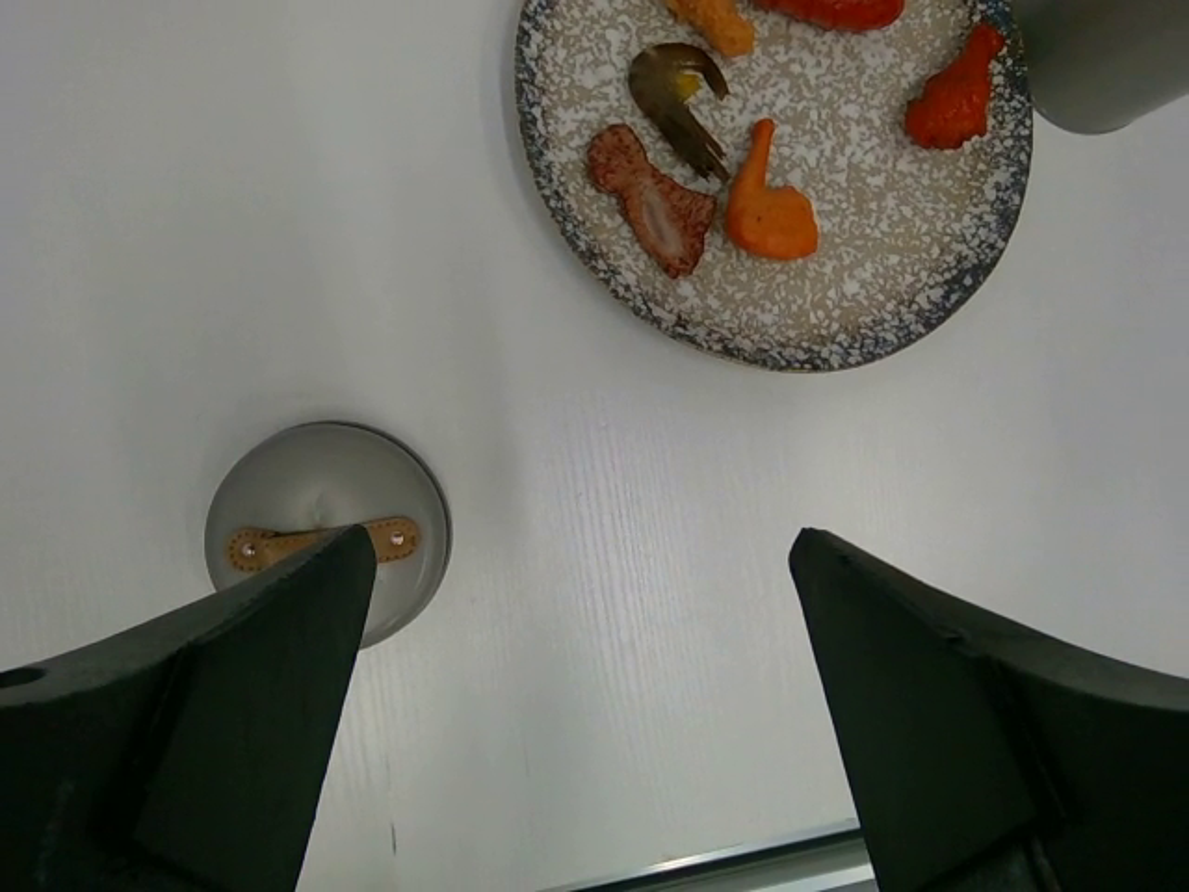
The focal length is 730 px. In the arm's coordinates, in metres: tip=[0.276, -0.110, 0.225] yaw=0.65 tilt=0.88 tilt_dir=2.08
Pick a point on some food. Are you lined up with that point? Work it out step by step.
Food: pixel (671, 218)
Where the gripper would land if lowered straight down: (517, 493)
Error right in the image ≈ 0.071 m
Error up in the image ≈ 0.135 m
Image right, in the arm's axes = (cos(yaw), sin(yaw)) = (cos(0.65), sin(0.65)) = (0.796, 0.605)
Image up, in the arm's axes = (-sin(yaw), cos(yaw)) = (-0.605, 0.796)
Move = error right × image right + error up × image up = 0.071 × (0.796, 0.605) + 0.135 × (-0.605, 0.796) = (-0.025, 0.150) m
New position = tip + move = (0.276, -0.110) + (-0.025, 0.150) = (0.251, 0.040) m
Distance to move = √((-0.025)² + 0.150²) = 0.152 m
Lined up (within 0.02 m)? 0.152 ≥ 0.02, so no
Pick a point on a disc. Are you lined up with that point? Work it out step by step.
Disc: pixel (324, 474)
Where the gripper would land if lowered straight down: (517, 493)
Error right in the image ≈ -0.088 m
Error up in the image ≈ 0.009 m
Image right, in the arm's axes = (cos(yaw), sin(yaw)) = (cos(0.65), sin(0.65)) = (0.796, 0.605)
Image up, in the arm's axes = (-sin(yaw), cos(yaw)) = (-0.605, 0.796)
Move = error right × image right + error up × image up = -0.088 × (0.796, 0.605) + 0.009 × (-0.605, 0.796) = (-0.075, -0.046) m
New position = tip + move = (0.276, -0.110) + (-0.075, -0.046) = (0.201, -0.156) m
Distance to move = √((-0.075)² + (-0.046)²) = 0.088 m
Lined up (within 0.02 m)? 0.088 ≥ 0.02, so no
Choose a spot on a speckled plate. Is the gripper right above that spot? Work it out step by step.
Speckled plate: pixel (918, 222)
Where the gripper would land if lowered straight down: (517, 493)
Error right in the image ≈ 0.211 m
Error up in the image ≈ 0.146 m
Image right, in the arm's axes = (cos(yaw), sin(yaw)) = (cos(0.65), sin(0.65)) = (0.796, 0.605)
Image up, in the arm's axes = (-sin(yaw), cos(yaw)) = (-0.605, 0.796)
Move = error right × image right + error up × image up = 0.211 × (0.796, 0.605) + 0.146 × (-0.605, 0.796) = (0.080, 0.244) m
New position = tip + move = (0.276, -0.110) + (0.080, 0.244) = (0.356, 0.134) m
Distance to move = √(0.080² + 0.244²) = 0.257 m
Lined up (within 0.02 m)? 0.257 ≥ 0.02, so no
